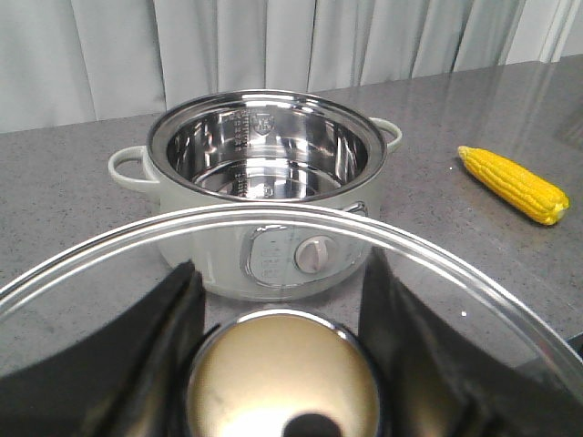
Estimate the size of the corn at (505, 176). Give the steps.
Actual size ~ 17.8 cm
Edge pixels: (460, 146), (562, 215)
Size in pixels = sqrt((562 - 460)**2 + (215 - 146)**2) = 123 px
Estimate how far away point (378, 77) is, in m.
0.970
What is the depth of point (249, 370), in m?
0.094
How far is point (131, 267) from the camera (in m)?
0.446
